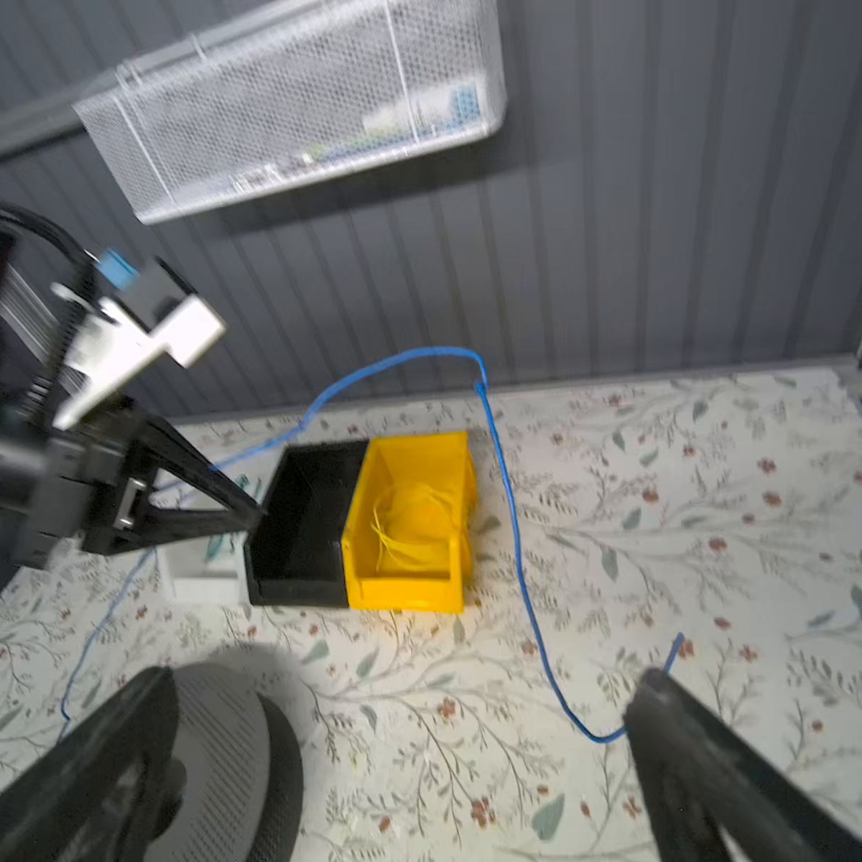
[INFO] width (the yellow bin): 13.0 centimetres.
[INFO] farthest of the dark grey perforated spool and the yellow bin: The yellow bin.
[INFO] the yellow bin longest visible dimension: 18.2 centimetres.
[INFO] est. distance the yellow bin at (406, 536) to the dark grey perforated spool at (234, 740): 25.1 centimetres.
